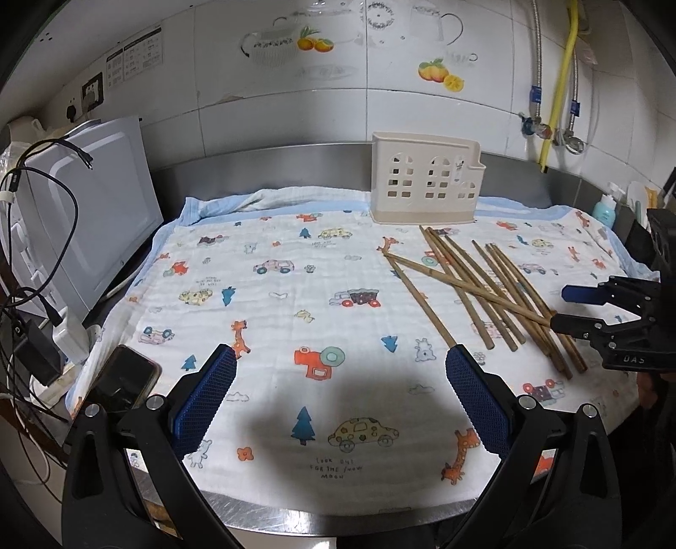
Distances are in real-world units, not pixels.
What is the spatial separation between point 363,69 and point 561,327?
48.8 centimetres

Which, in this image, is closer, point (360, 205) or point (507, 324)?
point (507, 324)

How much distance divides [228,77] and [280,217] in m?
0.303

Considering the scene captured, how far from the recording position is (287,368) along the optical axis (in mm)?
212

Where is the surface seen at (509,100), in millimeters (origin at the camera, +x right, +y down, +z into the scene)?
(367, -377, 384)

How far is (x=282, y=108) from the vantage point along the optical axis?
0.405 m

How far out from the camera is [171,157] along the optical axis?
0.429 m

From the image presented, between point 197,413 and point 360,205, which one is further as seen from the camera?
point 360,205

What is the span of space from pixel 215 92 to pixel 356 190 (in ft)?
1.140

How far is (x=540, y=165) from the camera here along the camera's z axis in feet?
1.497

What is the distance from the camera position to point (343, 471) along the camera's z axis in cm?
14.2

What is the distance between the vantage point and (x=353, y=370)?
0.691 ft

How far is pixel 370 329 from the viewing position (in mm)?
247

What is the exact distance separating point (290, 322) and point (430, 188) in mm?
288

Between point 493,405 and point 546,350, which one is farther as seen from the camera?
point 546,350

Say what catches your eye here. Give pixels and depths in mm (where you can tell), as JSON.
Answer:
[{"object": "steel worktop", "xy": [341, 525]}, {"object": "printed cloth", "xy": [296, 304], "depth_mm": 274}]

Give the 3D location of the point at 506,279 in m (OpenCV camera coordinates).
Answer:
(0.218, 0.008, 0.294)

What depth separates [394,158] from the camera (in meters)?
0.346
